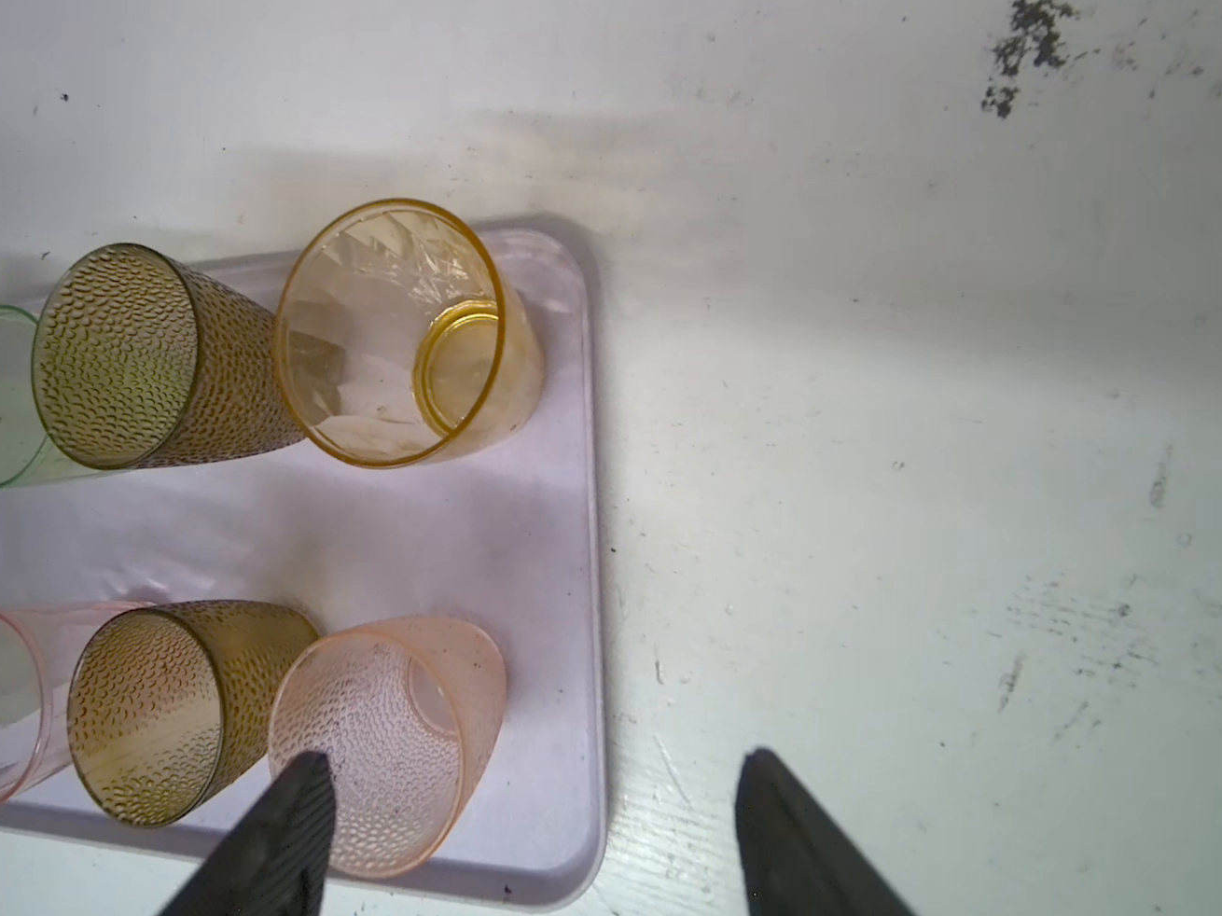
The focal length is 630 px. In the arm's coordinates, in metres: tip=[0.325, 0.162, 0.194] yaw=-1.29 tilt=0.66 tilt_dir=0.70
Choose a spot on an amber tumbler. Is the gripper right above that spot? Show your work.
Amber tumbler: at (181, 671)
Going straight down, the gripper lands at: (658, 605)
Error right in the image ~ -0.164 m
Error up in the image ~ -0.017 m
Image right, in the arm's axes = (cos(yaw), sin(yaw)) = (cos(-1.29), sin(-1.29)) = (0.277, -0.961)
Image up, in the arm's axes = (-sin(yaw), cos(yaw)) = (0.961, 0.277)
Move = error right * image right + error up * image up = -0.164 * (0.277, -0.961) + (-0.017) * (0.961, 0.277) = (-0.062, 0.153) m
New position = tip + move = (0.325, 0.162) + (-0.062, 0.153) = (0.263, 0.315) m
Length of the move = sqrt((-0.062)**2 + 0.153**2) = 0.165 m
Lined up (within 0.02 m)? 0.165 >= 0.02, so no
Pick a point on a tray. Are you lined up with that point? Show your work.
Tray: at (467, 538)
Going straight down, the gripper lands at: (658, 605)
Error right in the image ~ -0.084 m
Error up in the image ~ 0.025 m
Image right, in the arm's axes = (cos(yaw), sin(yaw)) = (cos(-1.29), sin(-1.29)) = (0.277, -0.961)
Image up, in the arm's axes = (-sin(yaw), cos(yaw)) = (0.961, 0.277)
Move = error right * image right + error up * image up = -0.084 * (0.277, -0.961) + 0.025 * (0.961, 0.277) = (0.001, 0.088) m
New position = tip + move = (0.325, 0.162) + (0.001, 0.088) = (0.326, 0.250) m
Length of the move = sqrt(0.001**2 + 0.088**2) = 0.088 m
Lined up (within 0.02 m)? 0.088 >= 0.02, so no
